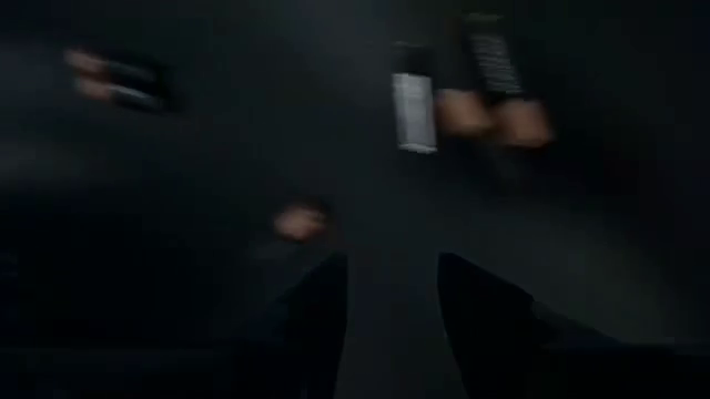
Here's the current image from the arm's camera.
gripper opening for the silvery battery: 17 mm.
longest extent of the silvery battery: 46 mm.
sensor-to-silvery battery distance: 156 mm.
